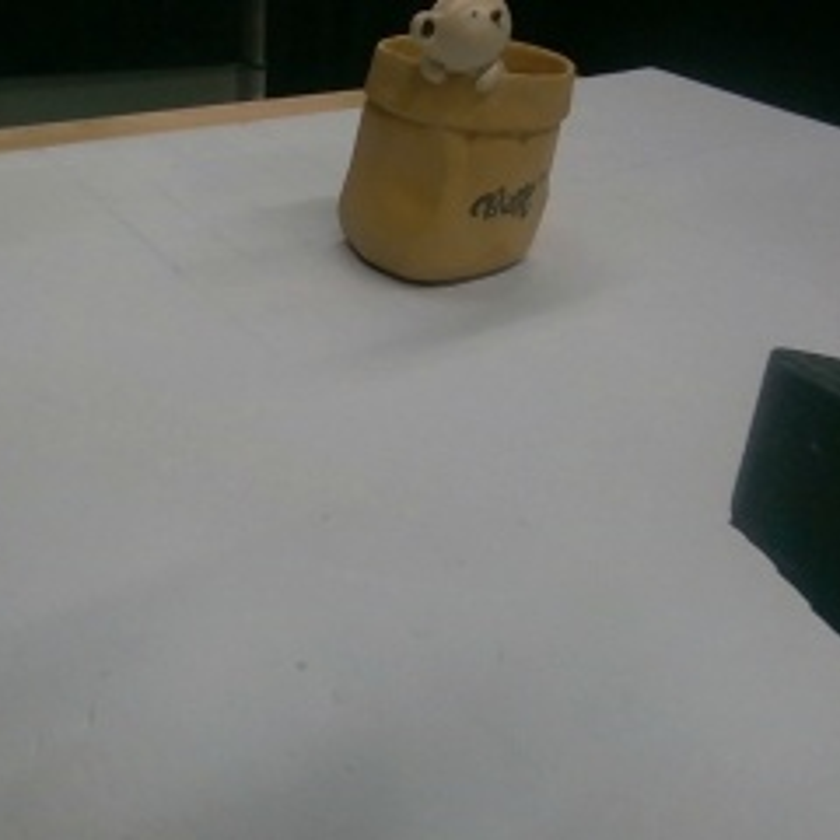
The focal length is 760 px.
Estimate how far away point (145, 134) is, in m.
0.417
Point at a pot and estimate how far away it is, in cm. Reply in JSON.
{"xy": [456, 166], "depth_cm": 27.0}
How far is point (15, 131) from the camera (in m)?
0.437
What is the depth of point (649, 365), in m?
0.264
